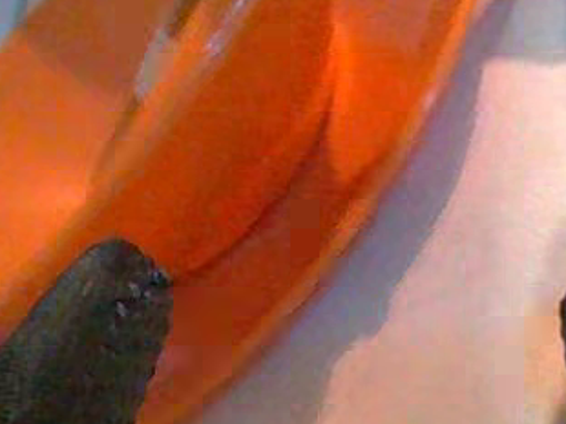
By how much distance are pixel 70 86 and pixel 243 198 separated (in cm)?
12.4

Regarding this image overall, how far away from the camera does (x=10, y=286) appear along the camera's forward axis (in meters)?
0.114

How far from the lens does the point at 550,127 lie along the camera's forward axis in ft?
0.444

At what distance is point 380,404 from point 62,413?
7.0cm

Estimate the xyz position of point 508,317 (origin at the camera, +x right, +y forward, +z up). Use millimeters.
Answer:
(37, 119, -17)

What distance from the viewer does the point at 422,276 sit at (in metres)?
0.135

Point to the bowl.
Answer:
(165, 94)

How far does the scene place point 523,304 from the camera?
118 millimetres

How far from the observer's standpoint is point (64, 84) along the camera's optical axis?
0.843 ft

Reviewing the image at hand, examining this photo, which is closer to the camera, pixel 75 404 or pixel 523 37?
pixel 75 404

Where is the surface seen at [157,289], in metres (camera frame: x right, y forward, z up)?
(-0.017, 0.098, -0.011)

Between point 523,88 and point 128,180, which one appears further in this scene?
point 523,88

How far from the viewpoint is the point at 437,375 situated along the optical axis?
122 millimetres

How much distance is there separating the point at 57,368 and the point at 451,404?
69 millimetres

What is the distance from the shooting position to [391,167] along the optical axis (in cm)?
14.5

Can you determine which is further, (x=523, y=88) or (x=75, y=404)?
(x=523, y=88)

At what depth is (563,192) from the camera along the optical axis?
0.413 ft

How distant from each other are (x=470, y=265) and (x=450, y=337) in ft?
0.045
